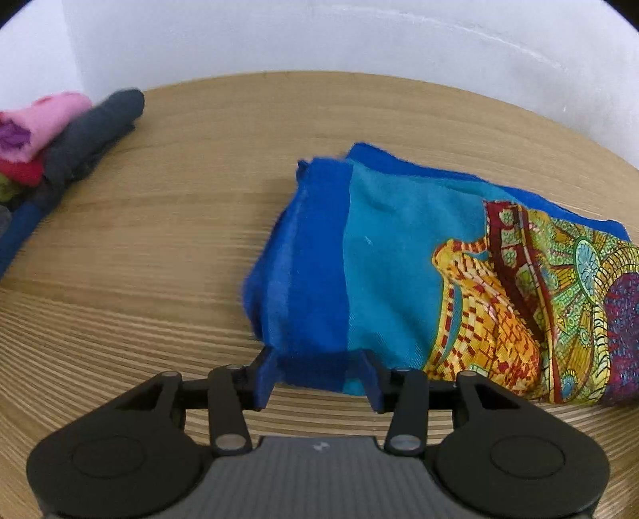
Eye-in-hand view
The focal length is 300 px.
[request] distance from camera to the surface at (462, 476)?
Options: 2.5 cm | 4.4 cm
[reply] 4.4 cm
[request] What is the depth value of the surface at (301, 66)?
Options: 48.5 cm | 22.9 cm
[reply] 48.5 cm
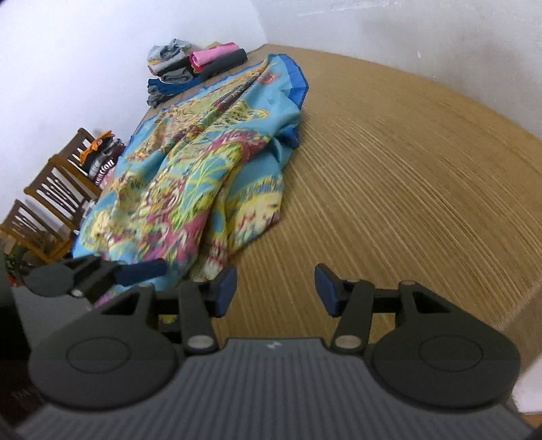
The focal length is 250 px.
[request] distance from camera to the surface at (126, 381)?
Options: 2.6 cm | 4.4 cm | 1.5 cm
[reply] 4.4 cm
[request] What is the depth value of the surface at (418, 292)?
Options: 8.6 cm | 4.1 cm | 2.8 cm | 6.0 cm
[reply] 8.6 cm
